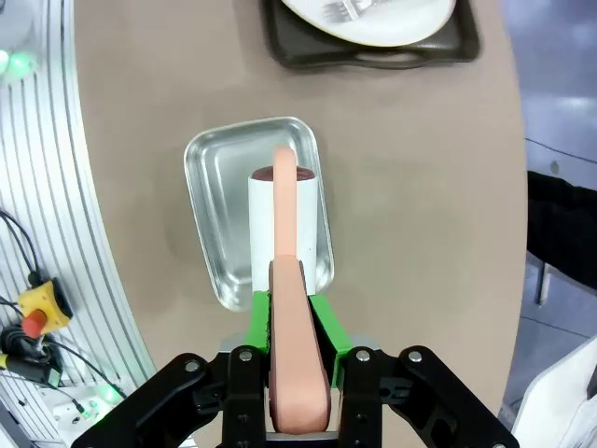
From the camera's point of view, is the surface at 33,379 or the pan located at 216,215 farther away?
the surface at 33,379
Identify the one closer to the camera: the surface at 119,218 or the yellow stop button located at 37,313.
the surface at 119,218
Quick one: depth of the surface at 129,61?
about 31 centimeters
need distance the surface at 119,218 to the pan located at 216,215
about 12 centimeters
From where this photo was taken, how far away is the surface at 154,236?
about 36 centimeters
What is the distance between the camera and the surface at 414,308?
about 45 centimeters
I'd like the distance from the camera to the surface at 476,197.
about 43 centimeters
